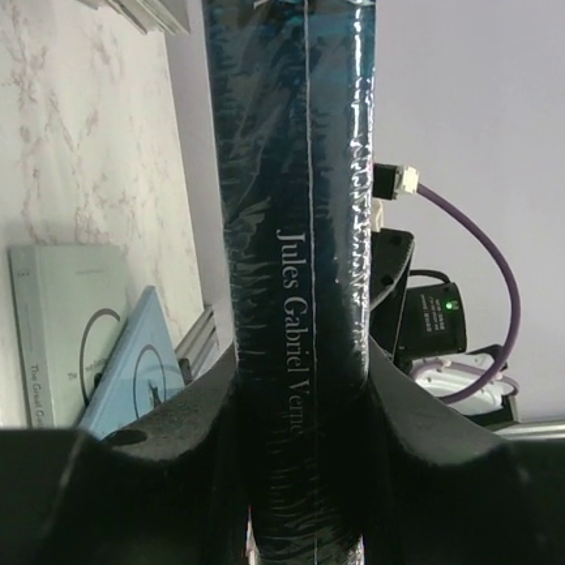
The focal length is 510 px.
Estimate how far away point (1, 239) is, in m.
0.351
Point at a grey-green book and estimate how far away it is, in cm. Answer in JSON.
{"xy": [69, 287], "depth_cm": 39.8}
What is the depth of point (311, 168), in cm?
7.6
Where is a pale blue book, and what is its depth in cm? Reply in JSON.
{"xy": [141, 376], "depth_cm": 49.0}
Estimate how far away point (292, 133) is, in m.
0.074
